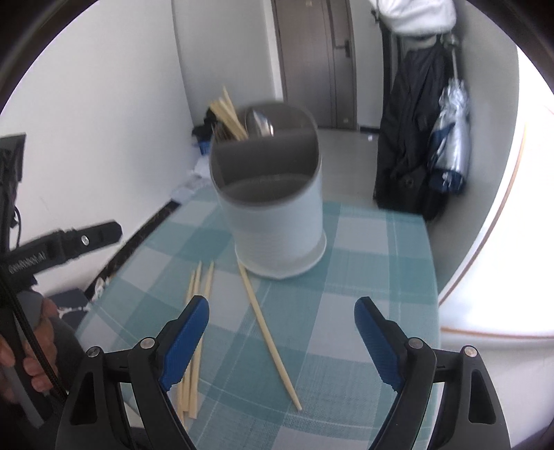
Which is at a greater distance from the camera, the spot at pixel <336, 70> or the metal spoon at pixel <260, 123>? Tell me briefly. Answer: That would be the spot at pixel <336, 70>.
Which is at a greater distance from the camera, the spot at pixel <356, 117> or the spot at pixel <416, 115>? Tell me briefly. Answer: That would be the spot at pixel <356, 117>.
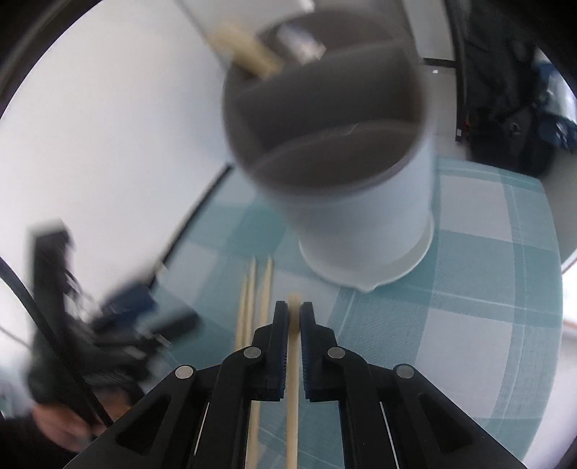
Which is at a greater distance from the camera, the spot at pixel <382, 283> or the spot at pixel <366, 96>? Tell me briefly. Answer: That would be the spot at pixel <382, 283>.
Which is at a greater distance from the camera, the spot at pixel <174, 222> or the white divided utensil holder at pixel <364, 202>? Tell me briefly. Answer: That would be the spot at pixel <174, 222>.
